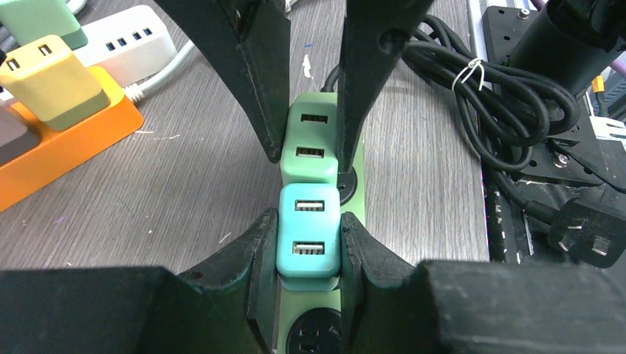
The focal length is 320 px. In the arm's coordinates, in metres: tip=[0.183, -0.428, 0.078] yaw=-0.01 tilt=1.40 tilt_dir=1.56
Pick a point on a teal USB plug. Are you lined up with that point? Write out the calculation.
Teal USB plug: pixel (309, 214)
Spot straight below the gripper: (307, 217)
Gap right in the picture ≈ 0.001 m
Gap up in the picture ≈ -0.008 m
Picture right, in the arm's axes = (cos(yaw), sin(yaw)) = (cos(-0.01), sin(-0.01)) = (1.000, -0.010)
Picture up, in the arm's axes = (-sin(yaw), cos(yaw)) = (0.010, 1.000)
Move = gap right × picture right + gap up × picture up = 0.001 × (1.000, -0.010) + (-0.008) × (0.010, 1.000) = (0.001, -0.008) m
Goal = tip + move = (0.183, -0.428) + (0.001, -0.008) = (0.184, -0.436) m
Length of the move = √(0.001² + (-0.008)²) = 0.008 m
Lined up (within 0.02 m)? 0.008 < 0.02, so yes
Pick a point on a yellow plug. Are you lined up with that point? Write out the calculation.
Yellow plug: pixel (46, 77)
Spot straight below the gripper: (307, 217)
Gap right in the picture ≈ -0.152 m
Gap up in the picture ≈ 0.082 m
Picture right, in the arm's axes = (cos(yaw), sin(yaw)) = (cos(-0.01), sin(-0.01)) = (1.000, -0.010)
Picture up, in the arm's axes = (-sin(yaw), cos(yaw)) = (0.010, 1.000)
Move = gap right × picture right + gap up × picture up = -0.152 × (1.000, -0.010) + 0.082 × (0.010, 1.000) = (-0.151, 0.084) m
Goal = tip + move = (0.183, -0.428) + (-0.151, 0.084) = (0.032, -0.344) m
Length of the move = √((-0.151)² + 0.084²) = 0.173 m
Lined up (within 0.02 m)? 0.173 ≥ 0.02, so no
